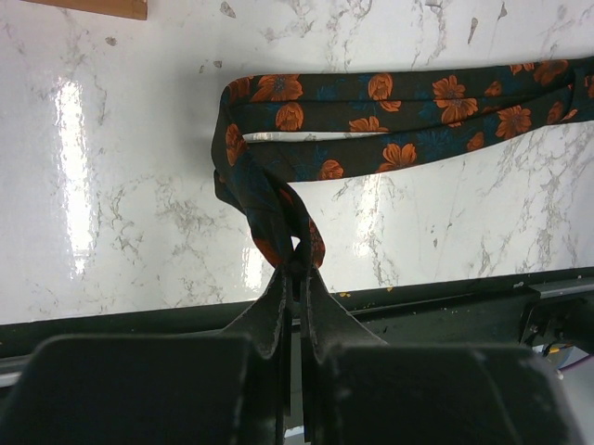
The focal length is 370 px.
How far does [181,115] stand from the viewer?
244 mm

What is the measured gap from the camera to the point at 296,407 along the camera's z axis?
0.082m

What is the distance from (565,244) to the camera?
0.472 meters

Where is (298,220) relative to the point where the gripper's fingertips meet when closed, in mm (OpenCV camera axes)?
(0, -20, 4)

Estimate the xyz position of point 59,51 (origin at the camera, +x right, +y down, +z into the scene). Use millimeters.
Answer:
(-140, -100, 208)

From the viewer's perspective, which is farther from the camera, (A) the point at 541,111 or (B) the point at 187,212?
(A) the point at 541,111

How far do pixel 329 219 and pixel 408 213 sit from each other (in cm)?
8.5

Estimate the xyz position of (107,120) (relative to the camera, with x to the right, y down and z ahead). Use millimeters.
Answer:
(-123, -65, 228)

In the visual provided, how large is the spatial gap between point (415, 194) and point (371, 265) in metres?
0.080

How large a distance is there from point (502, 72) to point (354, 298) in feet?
0.829

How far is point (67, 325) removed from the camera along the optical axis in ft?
0.855

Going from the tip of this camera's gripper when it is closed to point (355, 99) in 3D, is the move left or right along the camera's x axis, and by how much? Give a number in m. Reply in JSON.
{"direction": "right", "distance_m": 0.044}

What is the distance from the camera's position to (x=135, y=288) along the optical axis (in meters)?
0.270

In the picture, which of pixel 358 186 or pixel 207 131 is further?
pixel 358 186

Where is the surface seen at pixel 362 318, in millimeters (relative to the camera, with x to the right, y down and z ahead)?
(61, 96, 370)

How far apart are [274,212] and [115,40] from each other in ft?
0.518

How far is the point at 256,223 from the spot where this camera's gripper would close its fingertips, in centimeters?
2.8

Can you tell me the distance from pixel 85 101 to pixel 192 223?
0.340 ft

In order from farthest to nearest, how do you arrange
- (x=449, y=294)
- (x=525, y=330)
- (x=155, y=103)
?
(x=525, y=330) → (x=449, y=294) → (x=155, y=103)

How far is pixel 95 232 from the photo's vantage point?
246 mm

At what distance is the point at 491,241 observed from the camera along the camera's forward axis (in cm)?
41.1

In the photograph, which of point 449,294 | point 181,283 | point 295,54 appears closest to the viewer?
point 295,54

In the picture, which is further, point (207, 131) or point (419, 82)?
point (419, 82)

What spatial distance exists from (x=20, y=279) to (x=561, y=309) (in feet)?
1.997

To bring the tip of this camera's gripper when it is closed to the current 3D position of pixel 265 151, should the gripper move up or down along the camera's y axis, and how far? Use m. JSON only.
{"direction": "up", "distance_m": 0.072}

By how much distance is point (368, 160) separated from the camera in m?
0.303

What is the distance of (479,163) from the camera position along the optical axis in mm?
366
